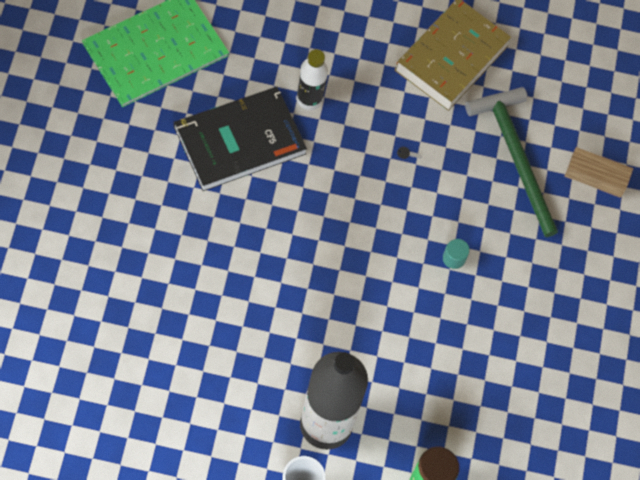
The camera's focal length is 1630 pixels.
Operator: Who is nearer to the camera, the bottle near [333, 400] or the block near [598, 172]? Answer in JSON.
Robot: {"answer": "bottle"}
Operator: Check whether the distance from the camera to the book near [452, 54] is below 7 meters. Answer in JSON.
Robot: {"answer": true}
Operator: Please estimate how far the block near [598, 172] lies from the book near [452, 54]. Use m. Answer in JSON.
Robot: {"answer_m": 0.34}
